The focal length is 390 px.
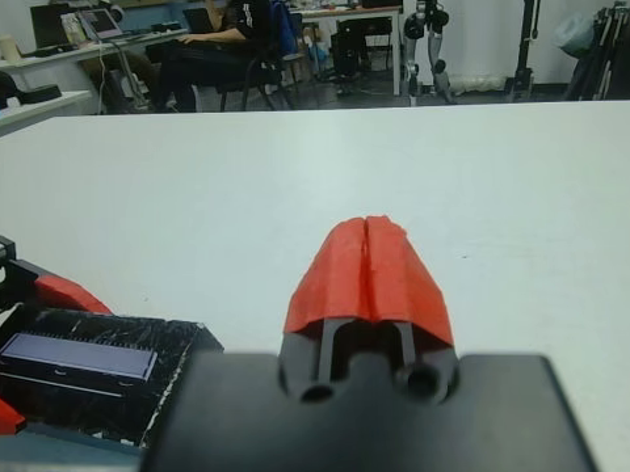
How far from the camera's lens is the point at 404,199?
366 mm

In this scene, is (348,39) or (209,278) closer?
(209,278)

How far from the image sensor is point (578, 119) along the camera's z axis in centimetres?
51.2

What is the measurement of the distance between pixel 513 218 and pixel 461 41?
302.5 cm

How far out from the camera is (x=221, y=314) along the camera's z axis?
0.842 ft

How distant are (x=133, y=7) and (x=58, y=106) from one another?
129.44 inches

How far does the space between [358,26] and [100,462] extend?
3749mm

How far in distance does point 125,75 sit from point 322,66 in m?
1.59

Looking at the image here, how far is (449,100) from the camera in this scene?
2786 millimetres

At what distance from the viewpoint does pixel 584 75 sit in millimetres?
2227

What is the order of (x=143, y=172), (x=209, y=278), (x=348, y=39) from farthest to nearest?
(x=348, y=39)
(x=143, y=172)
(x=209, y=278)

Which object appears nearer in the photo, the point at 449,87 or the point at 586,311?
the point at 586,311

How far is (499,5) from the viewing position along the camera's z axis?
263.8cm

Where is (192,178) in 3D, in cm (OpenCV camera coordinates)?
(-14.4, -6.7, 49.4)

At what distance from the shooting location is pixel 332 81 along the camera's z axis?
3.65 m

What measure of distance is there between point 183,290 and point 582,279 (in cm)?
26.7

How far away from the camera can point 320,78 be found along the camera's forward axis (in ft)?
12.11

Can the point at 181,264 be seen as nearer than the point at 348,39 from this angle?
Yes

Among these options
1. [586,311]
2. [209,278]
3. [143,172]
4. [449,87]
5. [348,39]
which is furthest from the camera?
[348,39]

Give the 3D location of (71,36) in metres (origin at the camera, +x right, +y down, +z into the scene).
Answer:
(-1.469, -1.212, 2.644)

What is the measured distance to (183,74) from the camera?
2686 mm

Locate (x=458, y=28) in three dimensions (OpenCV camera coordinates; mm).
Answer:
(1032, -1490, 2808)

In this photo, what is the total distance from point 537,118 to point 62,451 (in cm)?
61.2
